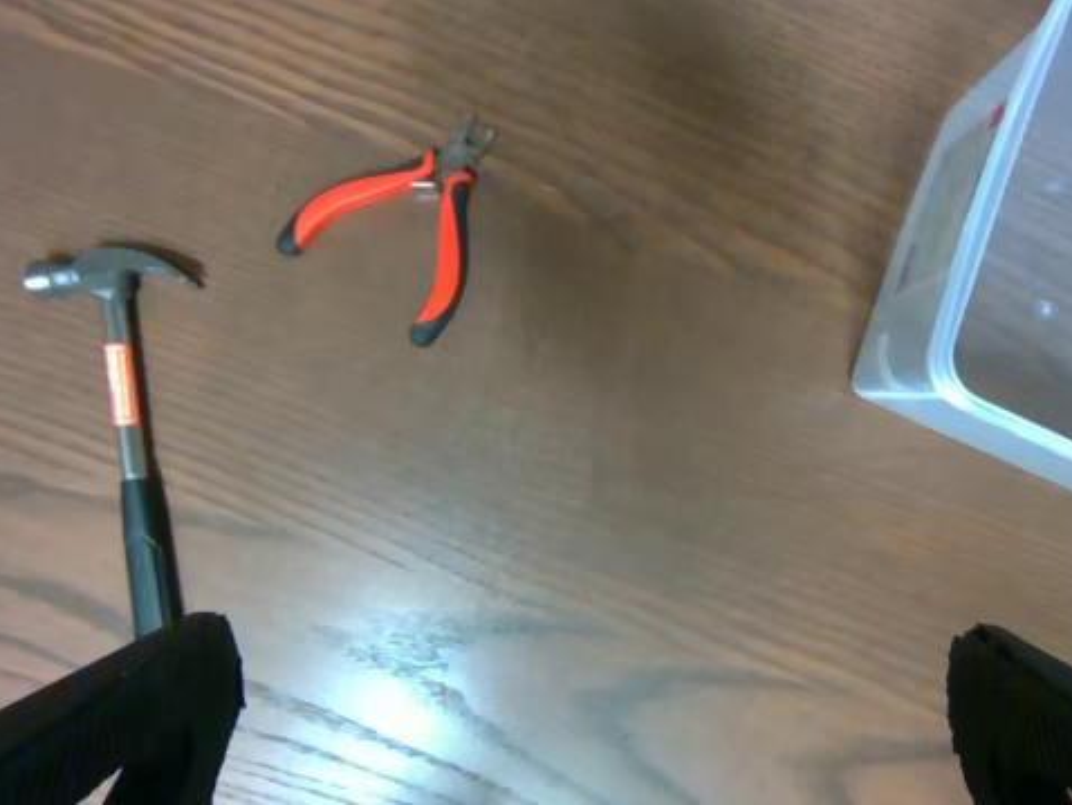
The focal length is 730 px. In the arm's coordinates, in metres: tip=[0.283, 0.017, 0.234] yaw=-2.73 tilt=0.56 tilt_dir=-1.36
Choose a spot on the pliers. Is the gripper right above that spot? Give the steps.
Pliers: at (445, 167)
Where the gripper would land: (526, 520)
Gap right in the image ≈ -0.041 m
Gap up in the image ≈ 0.165 m
Image right, in the arm's axes = (cos(yaw), sin(yaw)) = (cos(-2.73), sin(-2.73)) = (-0.916, -0.400)
Image up, in the arm's axes = (-sin(yaw), cos(yaw)) = (0.400, -0.916)
Move = gap right × image right + gap up × image up = -0.041 × (-0.916, -0.400) + 0.165 × (0.400, -0.916) = (0.104, -0.135) m
Target = tip + move = (0.283, 0.017) + (0.104, -0.135) = (0.387, -0.118) m
Length of the move = √(0.104² + (-0.135)²) = 0.170 m
Lined up (within 0.02 m)? 0.170 ≥ 0.02, so no
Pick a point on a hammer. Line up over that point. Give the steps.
Hammer: at (102, 274)
Where the gripper would land: (526, 520)
Gap right in the image ≈ -0.187 m
Gap up in the image ≈ 0.107 m
Image right, in the arm's axes = (cos(yaw), sin(yaw)) = (cos(-2.73), sin(-2.73)) = (-0.916, -0.400)
Image up, in the arm's axes = (-sin(yaw), cos(yaw)) = (0.400, -0.916)
Move = gap right × image right + gap up × image up = -0.187 × (-0.916, -0.400) + 0.107 × (0.400, -0.916) = (0.214, -0.023) m
Target = tip + move = (0.283, 0.017) + (0.214, -0.023) = (0.497, -0.006) m
Length of the move = √(0.214² + (-0.023)²) = 0.215 m
Lined up to begin with (within 0.02 m)? 0.215 ≥ 0.02, so no
